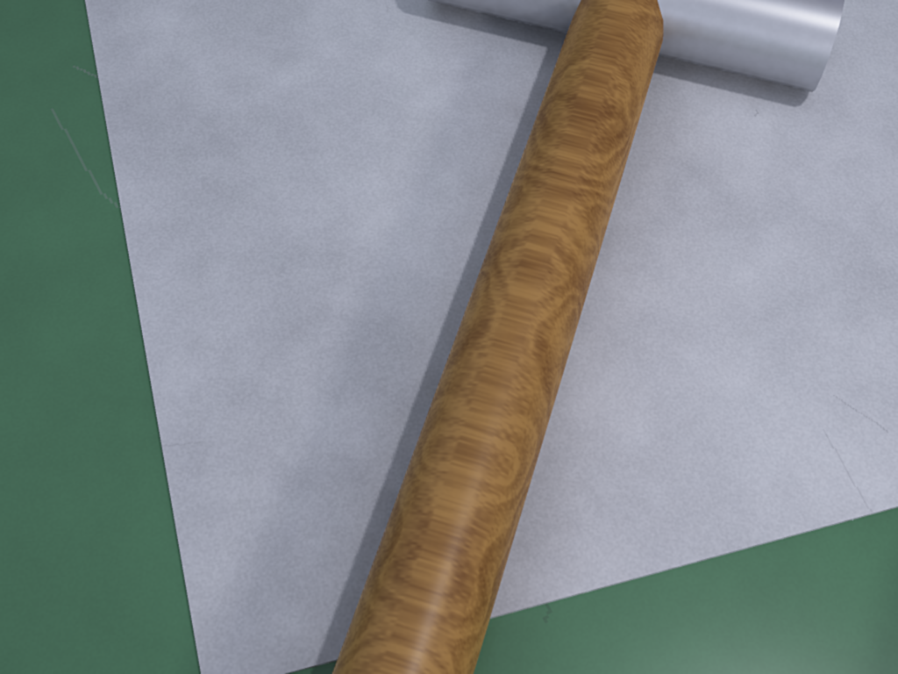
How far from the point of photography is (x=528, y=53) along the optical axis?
320 millimetres

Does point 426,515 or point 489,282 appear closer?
point 426,515

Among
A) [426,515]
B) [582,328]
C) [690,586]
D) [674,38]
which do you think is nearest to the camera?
[426,515]

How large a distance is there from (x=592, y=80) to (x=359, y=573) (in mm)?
131

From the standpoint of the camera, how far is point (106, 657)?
22.7cm

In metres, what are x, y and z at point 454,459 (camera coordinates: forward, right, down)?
(0.223, 0.001, 0.024)

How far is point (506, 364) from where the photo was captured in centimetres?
23.5

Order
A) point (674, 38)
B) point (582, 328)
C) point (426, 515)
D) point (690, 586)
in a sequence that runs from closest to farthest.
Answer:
point (426, 515)
point (690, 586)
point (582, 328)
point (674, 38)

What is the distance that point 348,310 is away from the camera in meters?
0.27

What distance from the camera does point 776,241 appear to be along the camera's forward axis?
0.940 ft

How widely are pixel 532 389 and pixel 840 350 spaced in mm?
83

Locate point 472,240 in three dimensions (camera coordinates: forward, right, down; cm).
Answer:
(28.4, 0.6, -2.4)

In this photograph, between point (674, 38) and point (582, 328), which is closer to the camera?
point (582, 328)

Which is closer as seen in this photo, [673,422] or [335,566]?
[335,566]

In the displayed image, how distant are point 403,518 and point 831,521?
95 mm

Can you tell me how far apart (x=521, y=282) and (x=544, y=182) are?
1.15 inches

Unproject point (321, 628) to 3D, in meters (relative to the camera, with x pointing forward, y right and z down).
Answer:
(0.230, -0.026, 0.059)

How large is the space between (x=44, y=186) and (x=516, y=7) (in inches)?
5.27

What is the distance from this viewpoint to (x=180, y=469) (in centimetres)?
24.8

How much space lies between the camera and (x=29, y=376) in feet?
0.85

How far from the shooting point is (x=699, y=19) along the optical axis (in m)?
0.30

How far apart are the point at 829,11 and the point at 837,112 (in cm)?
2.9

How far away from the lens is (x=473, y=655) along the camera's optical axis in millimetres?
211
